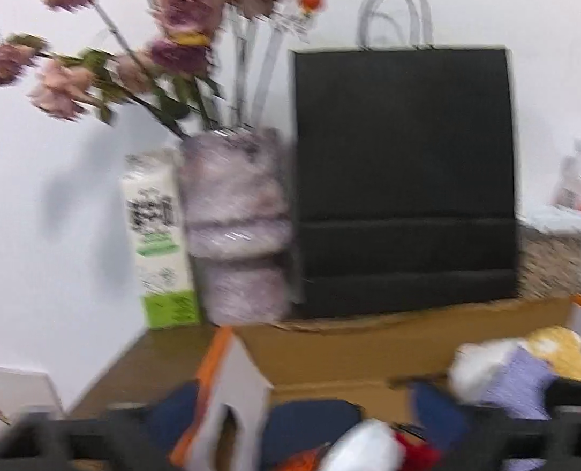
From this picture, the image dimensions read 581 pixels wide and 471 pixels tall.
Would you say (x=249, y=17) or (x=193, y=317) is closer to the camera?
(x=249, y=17)

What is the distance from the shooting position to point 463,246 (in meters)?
0.428

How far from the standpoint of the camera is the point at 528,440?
0.231ft

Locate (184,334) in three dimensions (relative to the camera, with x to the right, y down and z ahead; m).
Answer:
(-0.137, 0.124, 0.489)

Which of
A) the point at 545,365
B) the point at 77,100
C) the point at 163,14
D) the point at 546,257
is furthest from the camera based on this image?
the point at 546,257

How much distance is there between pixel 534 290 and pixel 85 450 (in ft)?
1.647

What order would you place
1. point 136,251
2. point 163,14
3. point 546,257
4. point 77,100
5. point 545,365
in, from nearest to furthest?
point 545,365, point 163,14, point 77,100, point 546,257, point 136,251

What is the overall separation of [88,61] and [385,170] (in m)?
0.356

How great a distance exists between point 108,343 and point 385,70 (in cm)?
62.6

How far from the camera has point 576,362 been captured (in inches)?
8.99

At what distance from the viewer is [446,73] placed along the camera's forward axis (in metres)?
0.396

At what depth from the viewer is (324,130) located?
1.416ft

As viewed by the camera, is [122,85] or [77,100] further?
[122,85]

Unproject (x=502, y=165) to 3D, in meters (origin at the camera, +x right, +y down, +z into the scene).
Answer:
(0.233, -0.084, 0.398)

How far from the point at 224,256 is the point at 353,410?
0.823ft

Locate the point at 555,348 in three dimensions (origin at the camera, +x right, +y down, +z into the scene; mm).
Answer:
(204, 81, 249)

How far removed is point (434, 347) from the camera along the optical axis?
0.320 metres

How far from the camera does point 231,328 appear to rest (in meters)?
0.322

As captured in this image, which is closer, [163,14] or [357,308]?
[163,14]

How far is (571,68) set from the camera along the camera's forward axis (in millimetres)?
455

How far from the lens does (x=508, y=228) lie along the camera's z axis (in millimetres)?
411

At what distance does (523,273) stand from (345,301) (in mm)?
226

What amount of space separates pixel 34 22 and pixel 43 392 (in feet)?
2.491
